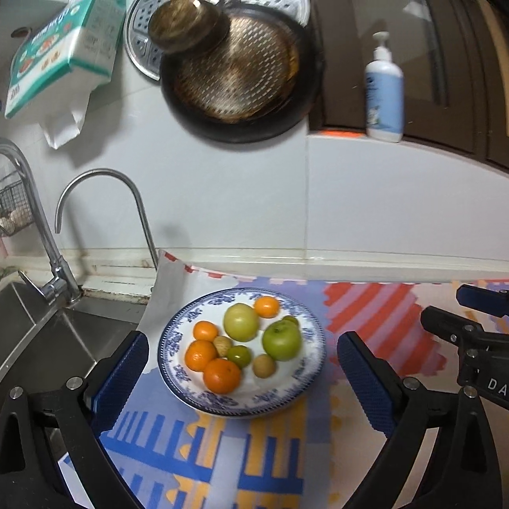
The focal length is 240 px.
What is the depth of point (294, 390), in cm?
23.2
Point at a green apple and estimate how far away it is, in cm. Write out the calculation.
Position in the image: (281, 338)
Endpoints: (263, 347), (300, 334)
Size in pixels = √((300 − 263)² + (347 − 334)²) = 39 px
Real size ≈ 4.5 cm
Depth = focal length × real size / size in pixels = 240 × 4.5 / 39 = 27.7 cm
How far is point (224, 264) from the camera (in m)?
0.416
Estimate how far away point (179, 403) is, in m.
0.235
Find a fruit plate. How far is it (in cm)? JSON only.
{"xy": [257, 396], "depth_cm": 23.4}
